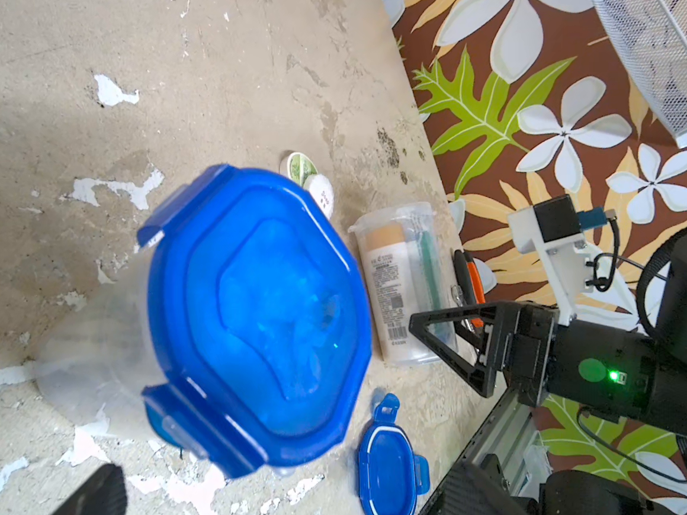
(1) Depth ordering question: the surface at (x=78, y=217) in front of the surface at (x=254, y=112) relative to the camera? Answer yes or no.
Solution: Yes.
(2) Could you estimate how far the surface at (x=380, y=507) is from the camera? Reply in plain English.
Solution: Approximately 13.6 inches.
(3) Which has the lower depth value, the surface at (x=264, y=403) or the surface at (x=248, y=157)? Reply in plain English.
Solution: Should be the surface at (x=264, y=403).
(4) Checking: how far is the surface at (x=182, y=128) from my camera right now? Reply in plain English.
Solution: Roughly 11.5 inches.
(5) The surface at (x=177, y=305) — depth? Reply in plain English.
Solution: 3.6 inches.
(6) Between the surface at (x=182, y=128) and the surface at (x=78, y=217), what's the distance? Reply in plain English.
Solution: About 4.3 inches apart.
